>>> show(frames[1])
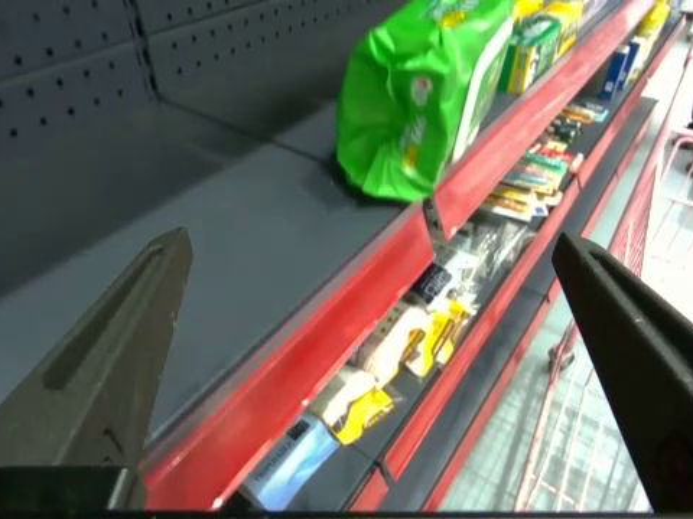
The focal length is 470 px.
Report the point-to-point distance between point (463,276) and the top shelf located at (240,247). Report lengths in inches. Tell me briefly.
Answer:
Roughly 22.4 inches in a straight line.
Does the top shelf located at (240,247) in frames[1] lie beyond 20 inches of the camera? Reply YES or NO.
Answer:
NO
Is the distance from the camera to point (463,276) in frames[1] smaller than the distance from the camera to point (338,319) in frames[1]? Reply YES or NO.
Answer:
NO
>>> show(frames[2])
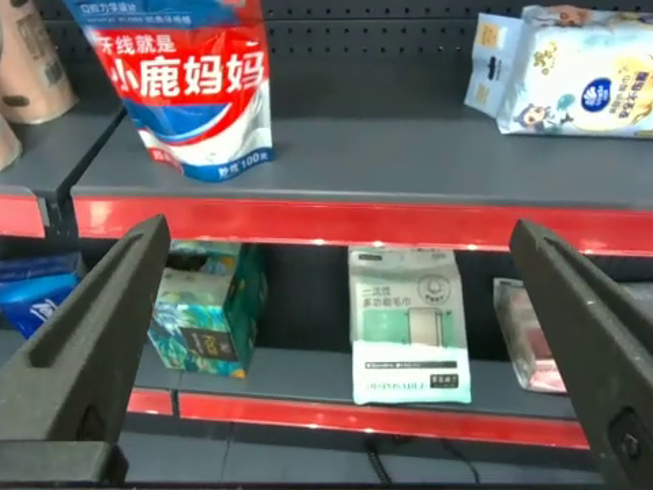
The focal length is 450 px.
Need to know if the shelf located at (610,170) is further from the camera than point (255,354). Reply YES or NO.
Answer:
NO
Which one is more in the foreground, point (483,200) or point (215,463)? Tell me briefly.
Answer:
I'd say point (483,200).
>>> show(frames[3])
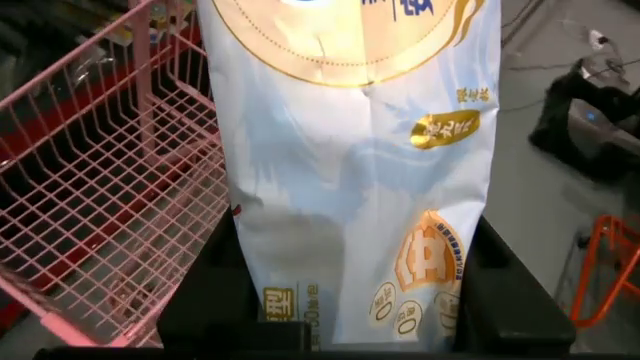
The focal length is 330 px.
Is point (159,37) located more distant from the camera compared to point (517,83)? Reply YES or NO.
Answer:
NO
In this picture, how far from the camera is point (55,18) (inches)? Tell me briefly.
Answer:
Close to 28.8 inches.
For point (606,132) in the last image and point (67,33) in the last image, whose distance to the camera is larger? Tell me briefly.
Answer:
It's point (606,132) in the last image.
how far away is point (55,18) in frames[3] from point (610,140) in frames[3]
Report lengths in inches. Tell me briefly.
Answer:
Roughly 70.3 inches in a straight line.
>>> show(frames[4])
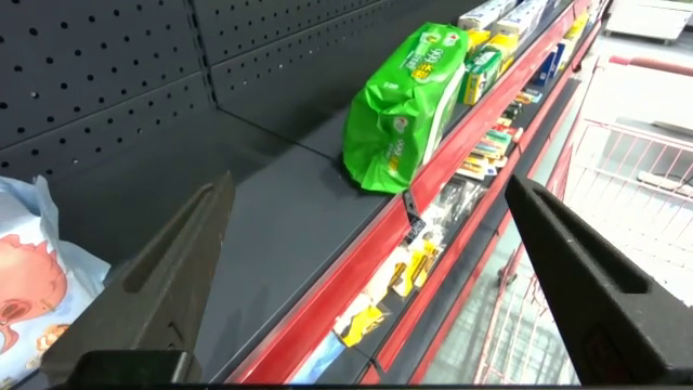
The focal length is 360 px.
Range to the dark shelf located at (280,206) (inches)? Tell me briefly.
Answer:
It's 14.2 inches away.
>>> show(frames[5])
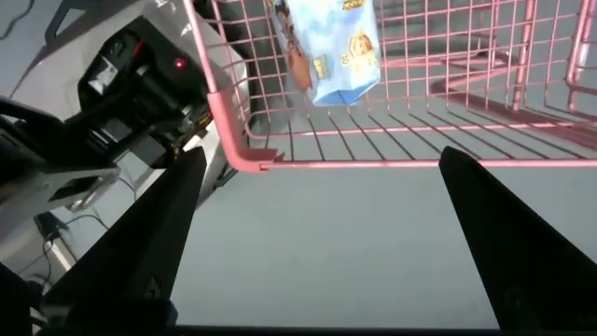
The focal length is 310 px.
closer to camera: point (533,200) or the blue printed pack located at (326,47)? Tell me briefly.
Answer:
It's the blue printed pack located at (326,47).
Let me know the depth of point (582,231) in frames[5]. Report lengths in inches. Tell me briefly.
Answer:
It's 43.7 inches away.
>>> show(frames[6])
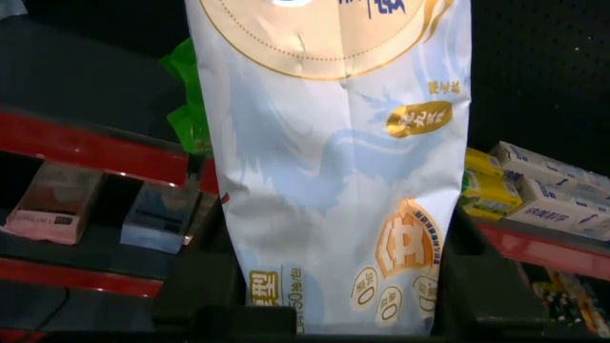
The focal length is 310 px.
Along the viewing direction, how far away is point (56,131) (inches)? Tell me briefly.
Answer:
Around 12.2 inches.
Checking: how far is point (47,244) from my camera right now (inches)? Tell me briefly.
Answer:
Maybe 23.9 inches.
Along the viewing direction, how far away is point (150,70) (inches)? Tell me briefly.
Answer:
Approximately 15.3 inches.
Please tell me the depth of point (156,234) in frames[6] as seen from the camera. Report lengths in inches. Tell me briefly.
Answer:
That's 25.7 inches.
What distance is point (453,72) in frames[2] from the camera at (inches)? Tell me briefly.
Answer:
23.3 inches from the camera.
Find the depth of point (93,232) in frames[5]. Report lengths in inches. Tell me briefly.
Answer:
It's roughly 50.8 inches from the lens.
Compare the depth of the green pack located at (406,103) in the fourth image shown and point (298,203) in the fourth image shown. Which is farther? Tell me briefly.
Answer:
That would be point (298,203) in the fourth image shown.
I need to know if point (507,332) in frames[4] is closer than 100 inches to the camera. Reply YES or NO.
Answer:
YES
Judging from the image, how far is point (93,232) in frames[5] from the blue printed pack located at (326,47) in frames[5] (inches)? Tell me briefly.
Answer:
They're about 54.9 inches apart.
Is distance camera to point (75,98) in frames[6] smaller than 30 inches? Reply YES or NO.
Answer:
YES
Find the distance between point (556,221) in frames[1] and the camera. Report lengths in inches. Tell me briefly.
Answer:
40.9 inches or so.
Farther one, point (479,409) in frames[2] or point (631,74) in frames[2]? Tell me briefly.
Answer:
That's point (479,409) in frames[2].
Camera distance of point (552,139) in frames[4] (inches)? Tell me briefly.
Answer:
Looks like 73.9 inches.
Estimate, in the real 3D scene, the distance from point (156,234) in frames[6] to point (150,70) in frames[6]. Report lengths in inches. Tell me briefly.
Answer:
Estimated: 15.1 inches.
